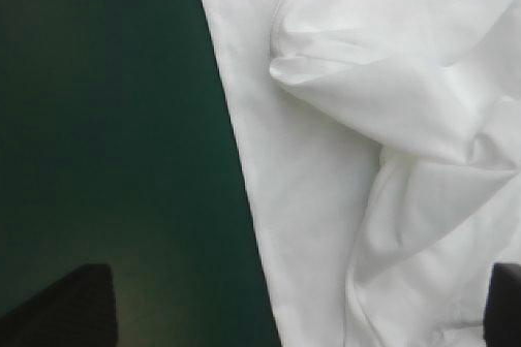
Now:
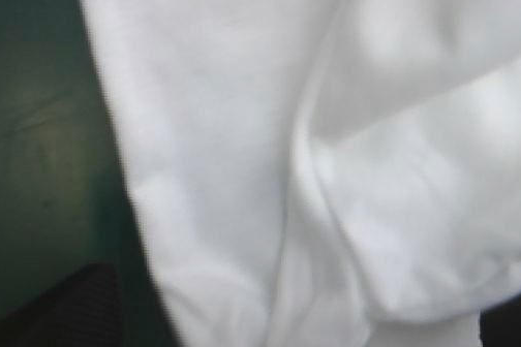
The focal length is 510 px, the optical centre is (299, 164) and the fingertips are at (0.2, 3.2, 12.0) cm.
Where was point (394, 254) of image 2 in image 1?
[398, 336]
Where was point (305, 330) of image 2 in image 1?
out of view
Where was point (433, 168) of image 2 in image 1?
[412, 294]
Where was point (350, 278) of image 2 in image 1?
out of view
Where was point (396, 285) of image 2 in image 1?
out of view
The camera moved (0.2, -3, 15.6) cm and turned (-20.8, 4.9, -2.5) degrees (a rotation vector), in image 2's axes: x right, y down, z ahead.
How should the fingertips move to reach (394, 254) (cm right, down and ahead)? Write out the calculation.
In image 1: (398, 336)
Lens distortion: small
With the camera's turn undone = (398, 336) rotated by (20.8, -4.9, 2.5) degrees = (346, 147)
Parallax in y = 147 − 254 = -107 px
Pixels from centre = 147 − 164 = -17 px
Depth = (focal length × move down − pixels from centre × move ahead) / parallax = (510 × (-3) − (-17) × 15.6) / (-107) = (-1530 − (-265.2)) / (-107) = -1264.8 / (-107) = 11.8 cm
Right of the camera = (x − centre x) × depth / focal length = (394 − 299) × 11.8 / 510 = 2.2 cm
Down from the camera = (y − centre y) × depth / focal length = (254 − 164) × 11.8 / 510 = 2.1 cm
From the fingertips = (right, down, depth) − fingertips = (2.2, 2.1, 11.8) − (0.2, 3.2, 12.0) = (2.0, -1.1, -0.2) cm
Is that point where the fingertips would close? maybe
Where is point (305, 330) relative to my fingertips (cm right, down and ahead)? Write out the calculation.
In image 1: out of view, so can't triangulate
Depth by eye ≈ 12.1 cm
Right of the camera = (x − centre x) × depth / focal length = (305 − 299) × 12.1 / 510 = 0.1 cm
Down from the camera = (y − centre y) × depth / focal length = (330 − 164) × 12.1 / 510 = 3.9 cm
From the fingertips = (right, down, depth) − fingertips = (0.1, 3.9, 12.1) − (0.2, 3.2, 12.0) = (-0.1, 0.7, 0.1) cm
Is that point where the fingertips would close? yes
